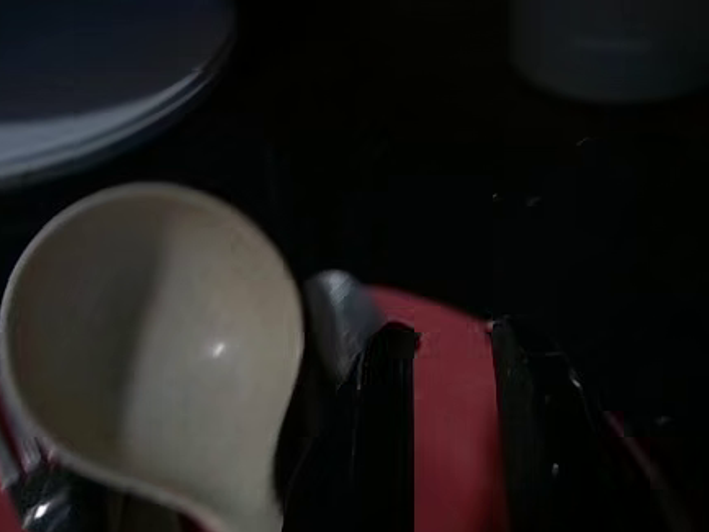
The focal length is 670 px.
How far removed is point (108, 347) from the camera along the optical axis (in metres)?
0.186

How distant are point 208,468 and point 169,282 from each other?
0.056 m

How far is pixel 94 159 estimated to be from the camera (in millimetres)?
306

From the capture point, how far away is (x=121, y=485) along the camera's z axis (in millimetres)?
165

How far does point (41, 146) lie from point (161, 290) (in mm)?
140

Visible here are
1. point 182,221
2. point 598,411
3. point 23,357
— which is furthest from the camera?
point 182,221

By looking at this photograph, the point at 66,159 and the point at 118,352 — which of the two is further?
the point at 66,159

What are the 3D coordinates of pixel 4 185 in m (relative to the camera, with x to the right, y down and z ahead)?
(-0.156, -0.036, 0.304)

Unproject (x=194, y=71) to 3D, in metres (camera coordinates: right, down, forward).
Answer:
(-0.077, -0.094, 0.324)

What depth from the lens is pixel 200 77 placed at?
33.7cm

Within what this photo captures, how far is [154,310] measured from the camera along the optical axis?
0.196m

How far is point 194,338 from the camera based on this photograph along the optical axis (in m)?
0.198

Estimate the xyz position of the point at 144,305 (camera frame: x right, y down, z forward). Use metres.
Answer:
(-0.060, 0.011, 0.195)

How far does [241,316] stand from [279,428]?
0.037 meters

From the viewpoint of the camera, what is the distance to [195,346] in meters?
0.198

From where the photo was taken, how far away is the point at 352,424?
79 mm

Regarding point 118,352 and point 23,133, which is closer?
point 118,352

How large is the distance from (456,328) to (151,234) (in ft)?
0.305

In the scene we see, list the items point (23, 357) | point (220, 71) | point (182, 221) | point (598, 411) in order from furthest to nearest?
point (220, 71), point (182, 221), point (23, 357), point (598, 411)

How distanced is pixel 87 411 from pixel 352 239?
120mm

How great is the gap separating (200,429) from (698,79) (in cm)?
26.6

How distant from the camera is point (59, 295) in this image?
6.94 inches
